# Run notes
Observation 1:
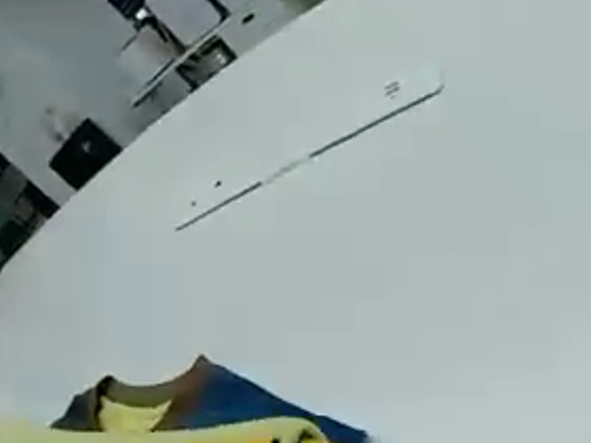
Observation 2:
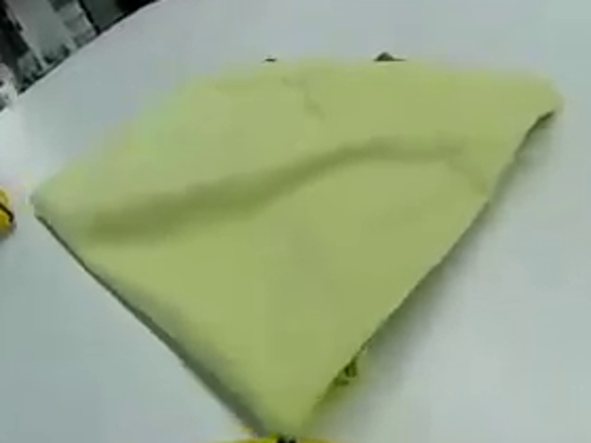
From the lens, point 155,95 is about 45 cm away.
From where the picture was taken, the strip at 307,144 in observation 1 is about 38 cm away.
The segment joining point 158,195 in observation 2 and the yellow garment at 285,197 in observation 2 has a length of 9 cm.
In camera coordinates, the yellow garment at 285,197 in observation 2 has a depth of 20 cm.
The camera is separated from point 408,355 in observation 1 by 17 cm.
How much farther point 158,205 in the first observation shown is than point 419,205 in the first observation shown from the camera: 32 cm.
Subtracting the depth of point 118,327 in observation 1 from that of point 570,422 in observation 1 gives -27 cm.
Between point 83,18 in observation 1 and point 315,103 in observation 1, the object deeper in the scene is point 83,18 in observation 1.
